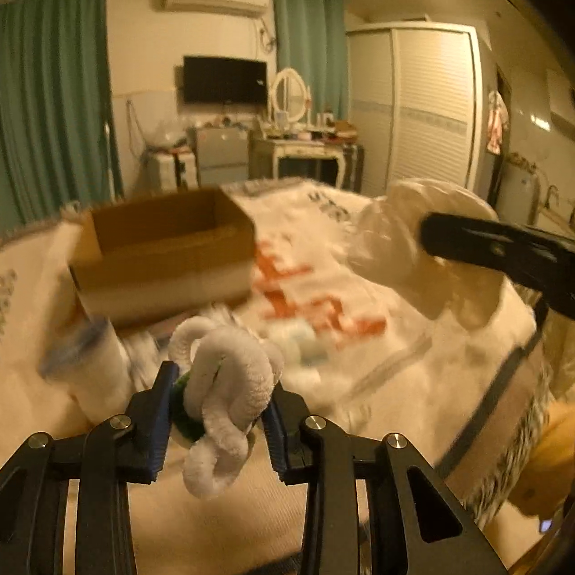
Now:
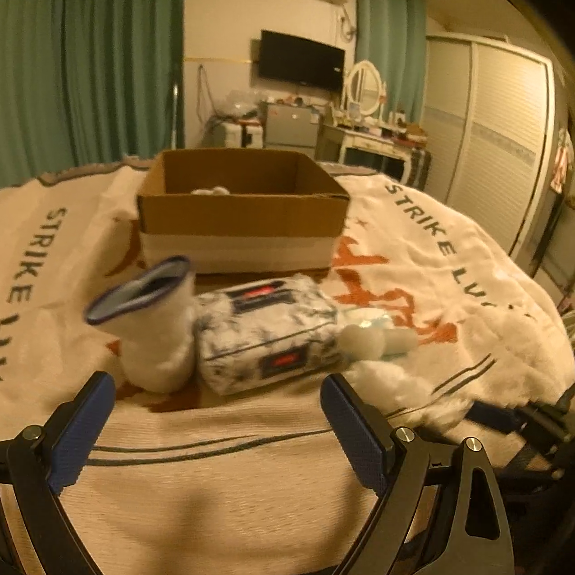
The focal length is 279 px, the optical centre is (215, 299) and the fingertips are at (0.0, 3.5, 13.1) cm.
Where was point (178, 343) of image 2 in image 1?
[115, 385]
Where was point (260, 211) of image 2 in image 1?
[170, 257]
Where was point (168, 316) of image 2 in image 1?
[102, 368]
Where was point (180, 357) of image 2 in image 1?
[122, 394]
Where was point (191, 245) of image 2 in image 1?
[120, 295]
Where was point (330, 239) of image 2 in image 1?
[243, 266]
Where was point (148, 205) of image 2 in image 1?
[76, 269]
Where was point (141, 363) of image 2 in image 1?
[91, 406]
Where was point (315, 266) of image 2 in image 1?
[235, 291]
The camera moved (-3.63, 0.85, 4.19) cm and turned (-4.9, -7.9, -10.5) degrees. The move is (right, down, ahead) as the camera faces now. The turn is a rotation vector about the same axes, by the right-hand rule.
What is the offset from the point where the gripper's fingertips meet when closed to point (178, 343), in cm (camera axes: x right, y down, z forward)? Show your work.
In image 1: (115, 385)
Lens distortion: too large to triangulate
Estimated depth ≈ 18.7 cm
Right of the camera = (x − centre x) × depth / focal length = (178 − 215) × 18.7 / 279 = -2.5 cm
Down from the camera = (y − centre y) × depth / focal length = (343 − 299) × 18.7 / 279 = 2.9 cm
From the fingertips = (right, down, depth) − fingertips = (-2.5, 2.9, 18.7) − (0.0, 3.5, 13.1) = (-2.5, -0.6, 5.6) cm
Between the fingers? no
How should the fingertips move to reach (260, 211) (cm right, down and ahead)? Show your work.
In image 1: (170, 257)
Lens distortion: small
With the camera's turn undone = (170, 257) rotated by (4.9, 7.9, 10.5) degrees = (219, 229)
Parallax in x = 219 − 260 = -41 px
Pixels from centre = 219 − 215 = 4 px
Depth = (focal length × move right − pixels from centre × move ahead) / parallax = (279 × (-3.63) − 4 × 4.19) / (-41) = (-1012.77 − 16.76) / (-41) = -1029.53 / (-41) = 25.1 cm
Right of the camera ≈ 4.3 cm
Down from the camera ≈ -8.4 cm
From the fingertips = (right, down, depth) − fingertips = (4.3, -8.4, 25.1) − (0.0, 3.5, 13.1) = (4.3, -11.9, 12.0) cm
Between the fingers? no
